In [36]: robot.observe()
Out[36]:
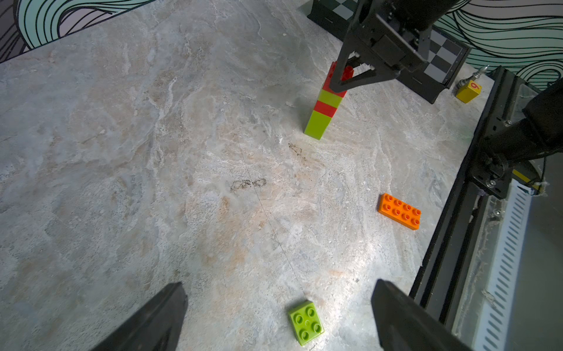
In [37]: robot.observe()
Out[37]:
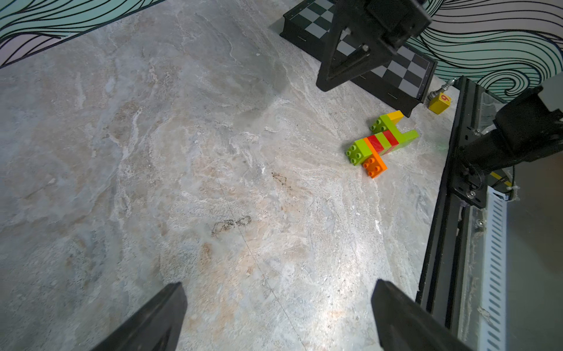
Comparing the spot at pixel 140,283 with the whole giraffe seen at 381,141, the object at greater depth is the whole giraffe seen at 381,141.
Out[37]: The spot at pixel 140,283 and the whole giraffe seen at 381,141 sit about 409 millimetres from each other.
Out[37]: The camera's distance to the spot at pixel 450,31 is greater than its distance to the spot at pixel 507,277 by 202 millimetres.
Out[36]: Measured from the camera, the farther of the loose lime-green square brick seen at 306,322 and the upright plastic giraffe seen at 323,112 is the upright plastic giraffe.
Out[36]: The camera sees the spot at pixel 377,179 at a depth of 340 millimetres.
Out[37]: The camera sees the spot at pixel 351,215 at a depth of 316 millimetres.
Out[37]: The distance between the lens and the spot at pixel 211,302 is 237 millimetres.
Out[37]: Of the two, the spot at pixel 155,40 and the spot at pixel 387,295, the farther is the spot at pixel 155,40.
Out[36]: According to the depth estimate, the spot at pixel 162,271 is 249 millimetres from the camera.
